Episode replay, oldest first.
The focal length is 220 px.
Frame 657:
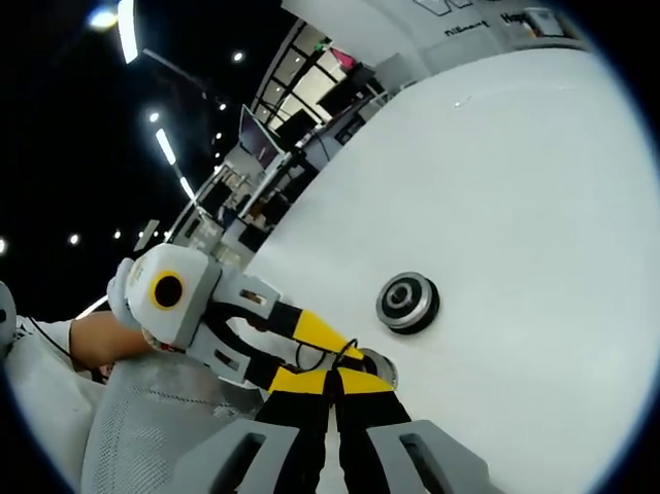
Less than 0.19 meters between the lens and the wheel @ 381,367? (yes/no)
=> Yes.
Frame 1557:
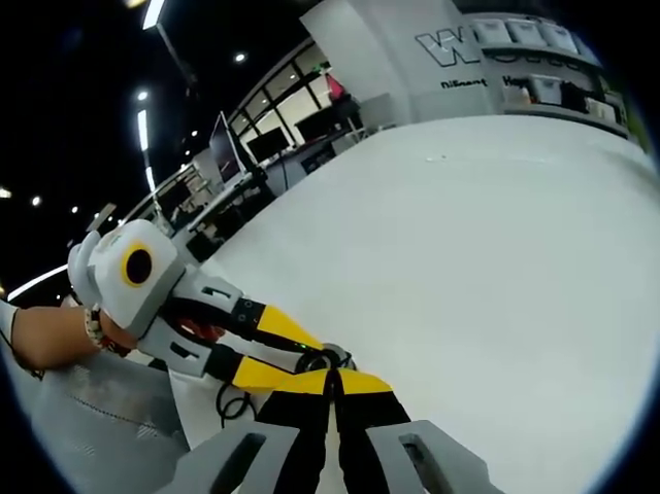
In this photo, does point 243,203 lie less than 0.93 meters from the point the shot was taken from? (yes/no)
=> No.
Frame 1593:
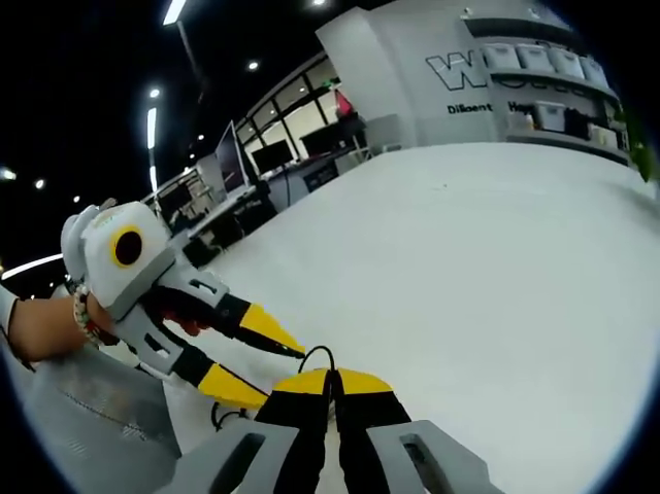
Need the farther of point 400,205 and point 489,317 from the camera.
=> point 400,205
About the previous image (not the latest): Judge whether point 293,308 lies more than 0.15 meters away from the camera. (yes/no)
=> Yes.
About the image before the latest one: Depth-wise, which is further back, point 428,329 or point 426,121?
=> point 426,121
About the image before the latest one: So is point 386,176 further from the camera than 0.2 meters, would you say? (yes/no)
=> Yes.
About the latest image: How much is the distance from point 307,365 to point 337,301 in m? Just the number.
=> 0.082
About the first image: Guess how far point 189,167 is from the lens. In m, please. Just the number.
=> 3.323
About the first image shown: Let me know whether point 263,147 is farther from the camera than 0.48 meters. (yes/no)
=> Yes.
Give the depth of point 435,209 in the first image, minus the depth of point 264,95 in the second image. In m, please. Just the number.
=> -2.840
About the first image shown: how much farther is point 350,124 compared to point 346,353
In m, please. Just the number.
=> 1.702
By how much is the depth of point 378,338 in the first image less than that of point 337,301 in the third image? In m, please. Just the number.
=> 0.080
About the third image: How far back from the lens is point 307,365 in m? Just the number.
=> 0.178
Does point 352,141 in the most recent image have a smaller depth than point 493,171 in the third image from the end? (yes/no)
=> No.
